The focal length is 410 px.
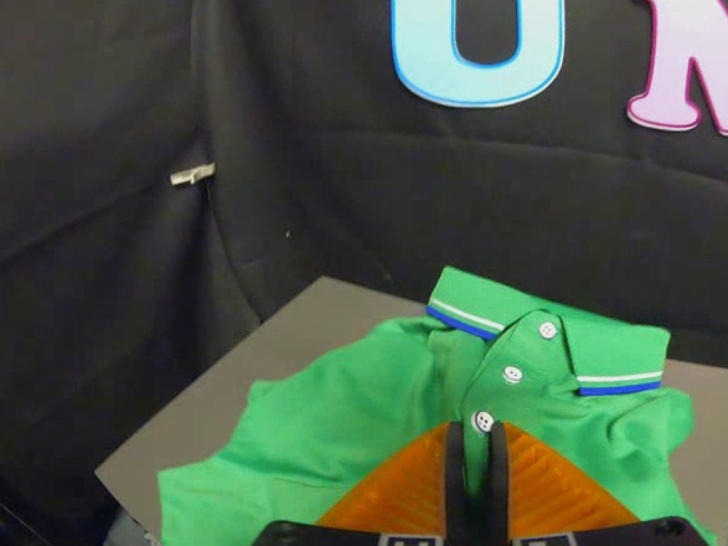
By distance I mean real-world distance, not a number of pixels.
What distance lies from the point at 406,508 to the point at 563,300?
73.9 centimetres

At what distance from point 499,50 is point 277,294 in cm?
87.4

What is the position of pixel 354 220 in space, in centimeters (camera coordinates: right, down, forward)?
(-2.4, -12.9, 87.6)

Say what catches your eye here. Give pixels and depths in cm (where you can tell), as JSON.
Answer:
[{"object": "green polo shirt", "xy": [372, 411]}, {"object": "grey board", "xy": [298, 324], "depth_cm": 34.9}]

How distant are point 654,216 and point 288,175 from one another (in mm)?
763

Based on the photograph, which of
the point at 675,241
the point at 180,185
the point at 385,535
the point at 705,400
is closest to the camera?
the point at 385,535

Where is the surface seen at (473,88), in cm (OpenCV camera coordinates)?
(16.3, -35.4, 59.7)

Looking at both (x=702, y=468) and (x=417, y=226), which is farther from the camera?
(x=417, y=226)

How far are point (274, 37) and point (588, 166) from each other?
0.713 meters

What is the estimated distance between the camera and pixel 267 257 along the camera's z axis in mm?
1062

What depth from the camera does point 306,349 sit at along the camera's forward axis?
0.321m

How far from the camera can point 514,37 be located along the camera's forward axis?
1.680 ft

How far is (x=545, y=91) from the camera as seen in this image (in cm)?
53.7

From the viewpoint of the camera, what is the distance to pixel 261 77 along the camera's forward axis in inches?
31.57

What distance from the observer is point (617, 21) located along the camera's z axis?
412mm

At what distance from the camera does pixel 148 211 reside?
854mm

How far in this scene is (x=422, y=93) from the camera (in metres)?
0.646

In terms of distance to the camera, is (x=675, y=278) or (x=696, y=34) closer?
(x=696, y=34)
